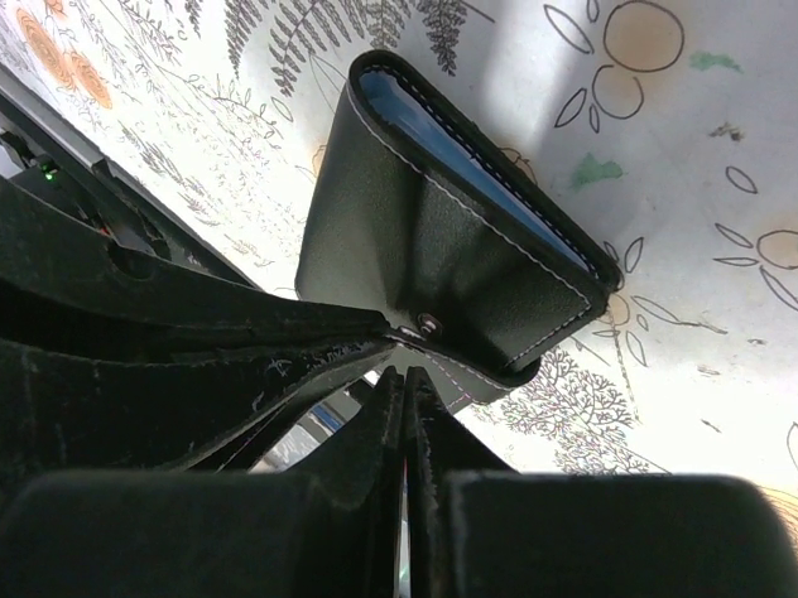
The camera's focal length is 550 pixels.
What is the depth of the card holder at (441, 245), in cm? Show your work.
Actual span ≈ 7.0 cm
Opposite edges: (325, 154), (541, 352)
Span in the image = sqrt((541 - 325)^2 + (352 - 154)^2) = 293 px
Depth = focal length * actual span / span in the image = 550 * 7.0 / 293 = 13.1 cm
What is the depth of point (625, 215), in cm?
10.9
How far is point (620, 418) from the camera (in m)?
0.152
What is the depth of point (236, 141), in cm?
19.8
